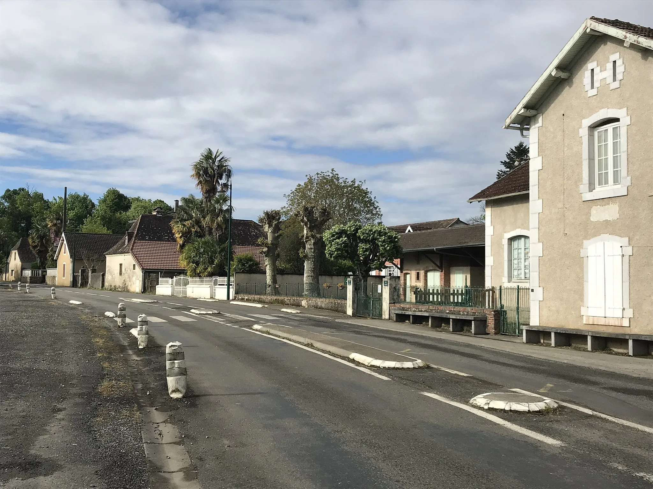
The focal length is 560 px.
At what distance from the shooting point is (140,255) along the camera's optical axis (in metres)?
54.5

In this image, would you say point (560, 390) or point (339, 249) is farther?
point (339, 249)

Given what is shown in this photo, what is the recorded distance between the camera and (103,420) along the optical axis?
7.39 m

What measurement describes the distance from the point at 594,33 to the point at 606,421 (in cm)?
1258

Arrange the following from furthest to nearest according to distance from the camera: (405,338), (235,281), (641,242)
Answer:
(235,281), (405,338), (641,242)

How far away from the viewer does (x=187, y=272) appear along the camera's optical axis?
149 ft

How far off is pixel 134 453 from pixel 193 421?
4.41 feet

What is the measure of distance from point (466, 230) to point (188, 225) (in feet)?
88.8

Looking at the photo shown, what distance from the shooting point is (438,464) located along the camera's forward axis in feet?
18.2

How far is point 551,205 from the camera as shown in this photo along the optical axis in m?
16.9

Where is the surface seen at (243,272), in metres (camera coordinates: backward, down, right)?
(-42.97, 2.11, -6.37)

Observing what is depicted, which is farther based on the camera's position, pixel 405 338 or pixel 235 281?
pixel 235 281

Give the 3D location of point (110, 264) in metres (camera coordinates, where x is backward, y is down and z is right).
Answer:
(-61.75, 2.22, -23.67)

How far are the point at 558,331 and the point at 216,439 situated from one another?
12510 mm

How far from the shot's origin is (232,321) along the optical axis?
850 inches

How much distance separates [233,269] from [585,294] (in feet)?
103

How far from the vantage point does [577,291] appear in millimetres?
16094

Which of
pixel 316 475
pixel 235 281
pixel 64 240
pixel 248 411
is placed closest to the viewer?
pixel 316 475

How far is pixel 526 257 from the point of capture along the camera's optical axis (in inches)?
845

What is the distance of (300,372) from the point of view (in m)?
10.6

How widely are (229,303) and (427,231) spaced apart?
13.4 metres

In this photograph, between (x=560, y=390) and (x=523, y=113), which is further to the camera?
(x=523, y=113)

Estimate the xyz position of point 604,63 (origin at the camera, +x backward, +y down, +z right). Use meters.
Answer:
(-15.80, -5.08, 7.81)
